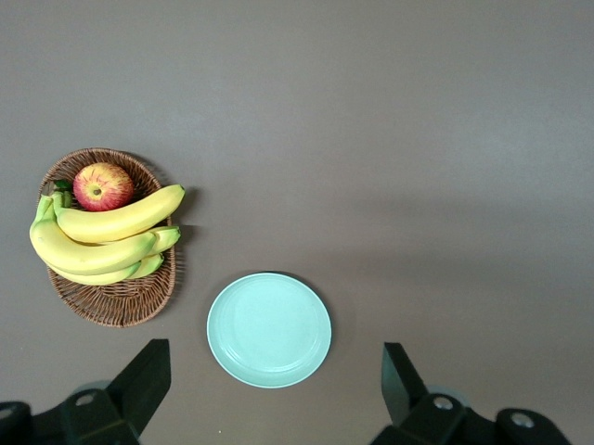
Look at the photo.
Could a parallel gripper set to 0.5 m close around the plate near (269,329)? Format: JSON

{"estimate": true}

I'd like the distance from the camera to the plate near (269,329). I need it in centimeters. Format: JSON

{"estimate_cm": 59.2}

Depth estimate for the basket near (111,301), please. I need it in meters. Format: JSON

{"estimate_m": 0.583}

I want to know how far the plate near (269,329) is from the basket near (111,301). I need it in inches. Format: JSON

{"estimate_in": 10.3}

